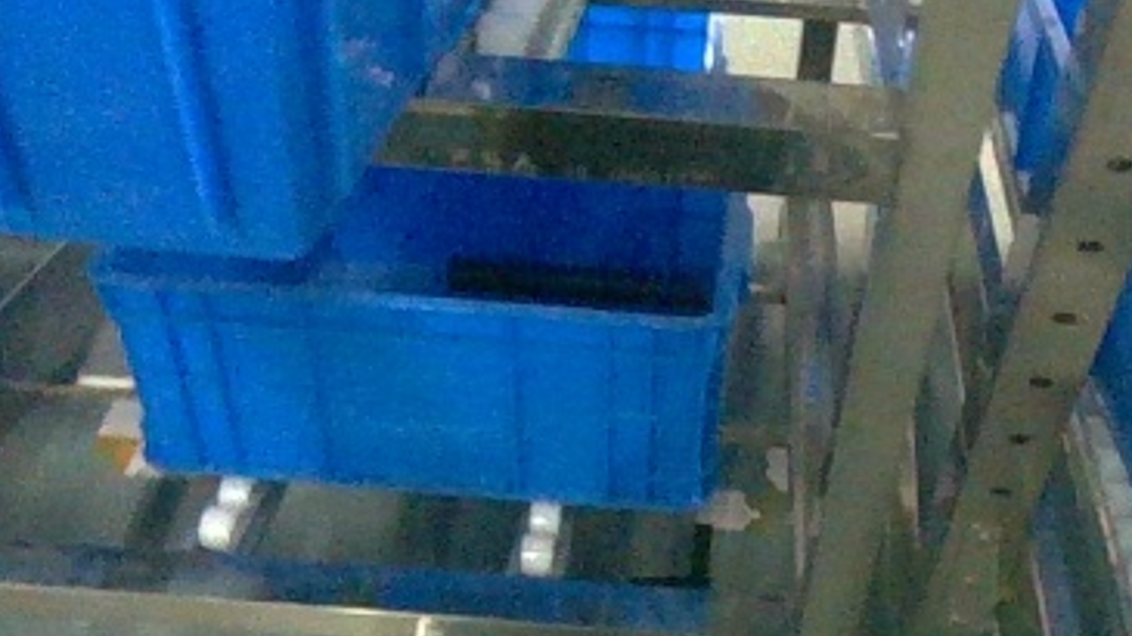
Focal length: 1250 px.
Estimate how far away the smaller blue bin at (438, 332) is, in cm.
84.3
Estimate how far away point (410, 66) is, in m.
0.481
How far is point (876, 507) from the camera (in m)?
0.733
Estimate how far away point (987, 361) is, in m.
0.693
